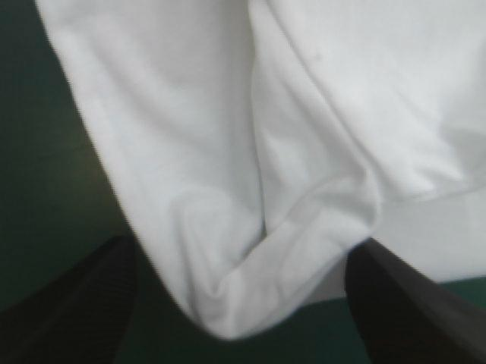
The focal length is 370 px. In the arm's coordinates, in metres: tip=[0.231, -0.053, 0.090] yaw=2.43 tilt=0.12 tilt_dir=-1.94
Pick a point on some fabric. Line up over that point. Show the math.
Fabric: pixel (267, 134)
Where the gripper would land: (244, 261)
Error right in the image ≈ 0.007 m
Error up in the image ≈ 0.041 m
Image right, in the arm's axes = (cos(yaw), sin(yaw)) = (cos(2.43), sin(2.43)) = (-0.757, 0.653)
Image up, in the arm's axes = (-sin(yaw), cos(yaw)) = (-0.653, -0.757)
Move = error right * image right + error up * image up = 0.007 * (-0.757, 0.653) + 0.041 * (-0.653, -0.757) = (-0.032, -0.026) m
Target = tip + move = (0.231, -0.053) + (-0.032, -0.026) = (0.199, -0.079) m
Distance to move = sqrt((-0.032)^2 + (-0.026)^2) = 0.041 m
Lined up already (within 0.02 m)? 0.041 >= 0.02, so no
